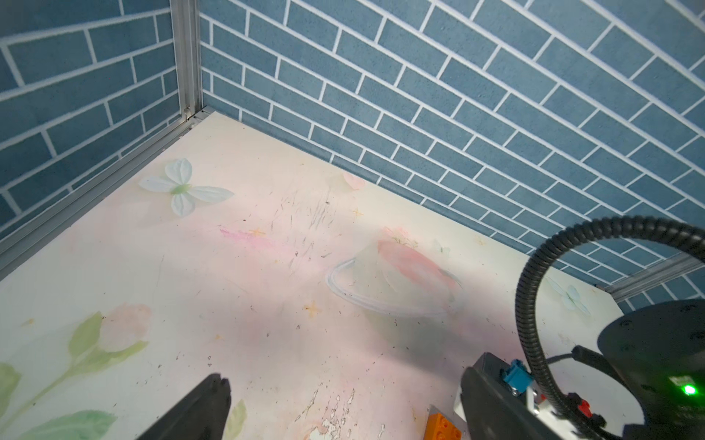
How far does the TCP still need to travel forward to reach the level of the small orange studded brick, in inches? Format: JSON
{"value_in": 3.8}

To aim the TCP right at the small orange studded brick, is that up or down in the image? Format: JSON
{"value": "down"}

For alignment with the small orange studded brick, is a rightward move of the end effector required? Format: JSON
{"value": true}

